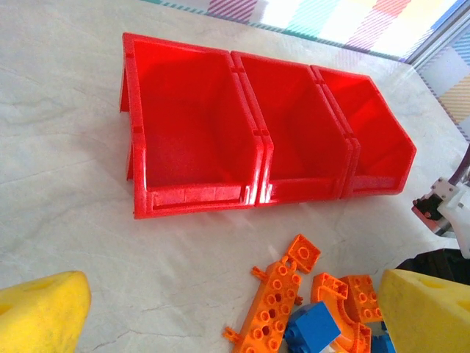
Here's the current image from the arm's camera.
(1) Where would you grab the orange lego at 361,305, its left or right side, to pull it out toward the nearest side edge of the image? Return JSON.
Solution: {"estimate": "right"}
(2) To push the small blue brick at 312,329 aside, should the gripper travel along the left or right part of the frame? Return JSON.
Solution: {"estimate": "right"}
